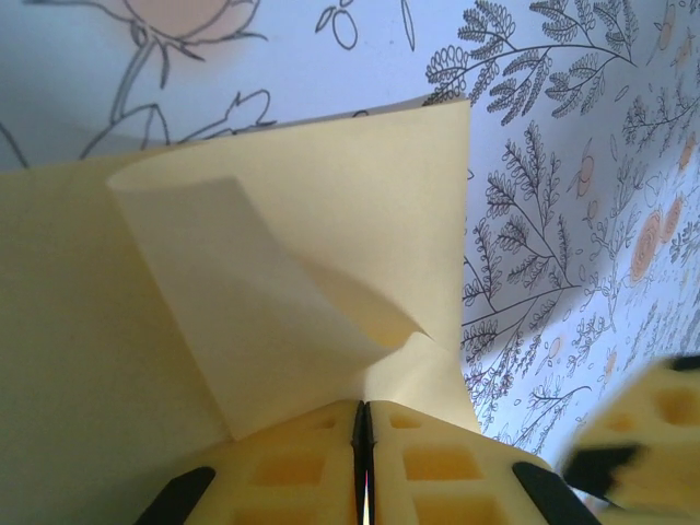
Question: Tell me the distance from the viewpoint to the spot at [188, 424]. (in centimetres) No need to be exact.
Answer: 7 cm

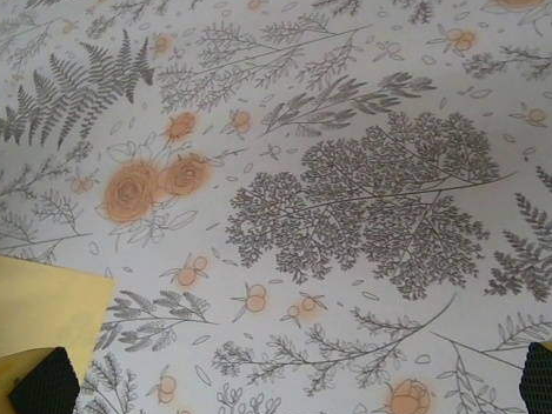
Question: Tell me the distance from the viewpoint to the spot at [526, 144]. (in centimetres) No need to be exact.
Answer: 24 cm

